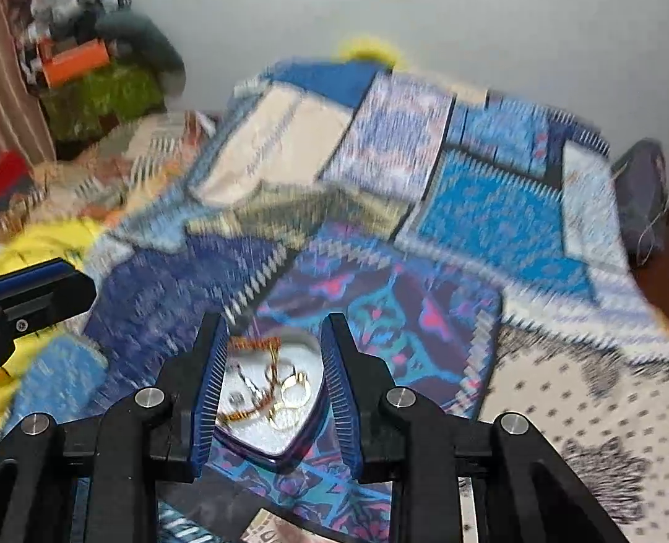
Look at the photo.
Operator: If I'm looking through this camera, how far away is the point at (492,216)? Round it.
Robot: About 53 cm
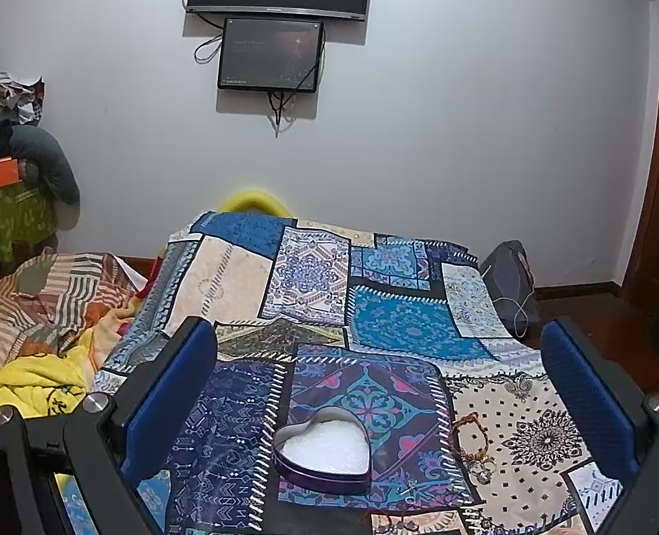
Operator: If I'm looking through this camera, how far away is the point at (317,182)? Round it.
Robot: About 162 cm
